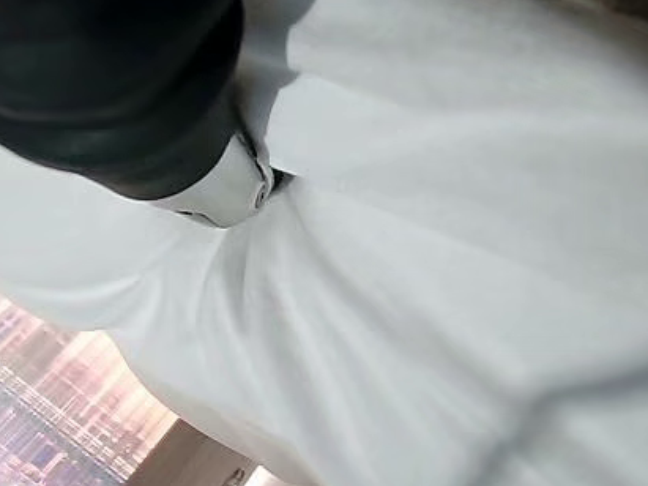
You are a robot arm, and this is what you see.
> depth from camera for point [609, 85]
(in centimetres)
6.6 cm
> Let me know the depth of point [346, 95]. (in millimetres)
75 mm
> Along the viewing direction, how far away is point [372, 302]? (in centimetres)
10.1 cm
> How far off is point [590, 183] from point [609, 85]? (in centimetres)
1.3 cm
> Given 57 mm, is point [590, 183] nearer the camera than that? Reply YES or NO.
NO
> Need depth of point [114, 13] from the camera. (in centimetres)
6.1 cm
